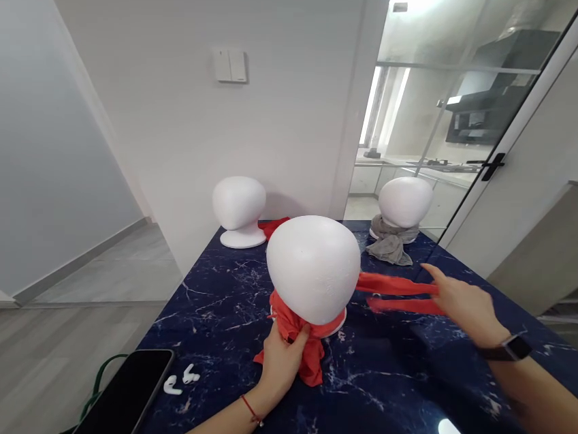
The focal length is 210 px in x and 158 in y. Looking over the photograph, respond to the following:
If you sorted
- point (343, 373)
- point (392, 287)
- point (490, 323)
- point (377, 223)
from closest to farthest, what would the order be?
point (490, 323)
point (343, 373)
point (392, 287)
point (377, 223)

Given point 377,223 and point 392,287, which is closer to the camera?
point 392,287

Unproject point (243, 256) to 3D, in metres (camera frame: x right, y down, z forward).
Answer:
(-0.142, 0.164, 0.657)

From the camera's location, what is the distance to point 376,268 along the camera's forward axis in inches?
23.72

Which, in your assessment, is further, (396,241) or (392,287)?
(396,241)

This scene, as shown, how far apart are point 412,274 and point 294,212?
53.1 centimetres

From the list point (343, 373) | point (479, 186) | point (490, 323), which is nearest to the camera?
point (490, 323)

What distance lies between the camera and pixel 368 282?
425mm

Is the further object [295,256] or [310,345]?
[310,345]

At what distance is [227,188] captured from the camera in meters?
0.603

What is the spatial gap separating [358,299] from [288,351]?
9.50 inches

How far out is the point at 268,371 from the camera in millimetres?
291

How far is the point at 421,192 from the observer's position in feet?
2.153

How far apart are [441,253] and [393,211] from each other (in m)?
0.247

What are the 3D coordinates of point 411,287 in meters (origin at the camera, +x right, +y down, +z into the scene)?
(0.234, 0.181, 0.386)

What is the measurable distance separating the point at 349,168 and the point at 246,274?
0.625 metres

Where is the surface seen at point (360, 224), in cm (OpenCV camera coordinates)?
(29.5, 4.3, 86.6)

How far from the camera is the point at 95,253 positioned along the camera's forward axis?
2.032 m

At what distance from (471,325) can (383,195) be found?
0.534 meters

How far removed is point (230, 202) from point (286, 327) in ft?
1.404

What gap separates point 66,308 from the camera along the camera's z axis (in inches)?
52.19

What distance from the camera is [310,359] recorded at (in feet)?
1.051

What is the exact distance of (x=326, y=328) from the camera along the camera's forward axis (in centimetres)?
35.6
